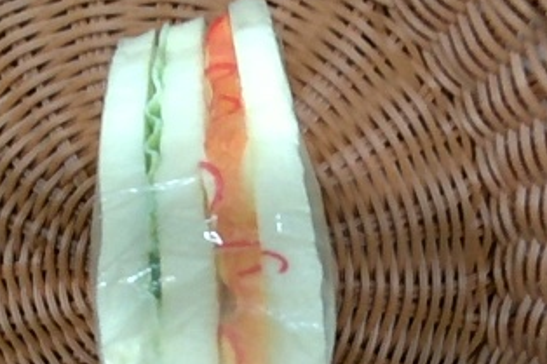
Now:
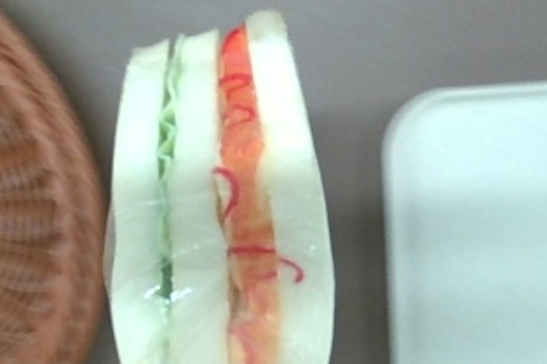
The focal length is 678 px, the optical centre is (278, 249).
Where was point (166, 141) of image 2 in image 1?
moved
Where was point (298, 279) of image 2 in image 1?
moved
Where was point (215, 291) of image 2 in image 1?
moved
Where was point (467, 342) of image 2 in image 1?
out of view
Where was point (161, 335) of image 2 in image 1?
moved
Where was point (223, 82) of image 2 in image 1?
moved
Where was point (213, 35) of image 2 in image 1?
moved
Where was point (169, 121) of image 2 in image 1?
moved
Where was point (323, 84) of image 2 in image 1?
out of view
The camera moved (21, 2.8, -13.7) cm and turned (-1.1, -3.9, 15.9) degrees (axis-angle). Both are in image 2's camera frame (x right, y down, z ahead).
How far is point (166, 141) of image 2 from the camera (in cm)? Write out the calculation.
Match in image 1: it moved, so can't triangulate
Estimated depth: about 17.2 cm
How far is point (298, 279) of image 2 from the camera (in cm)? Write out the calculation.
Match in image 1: it moved, so can't triangulate
Estimated depth: about 14.6 cm
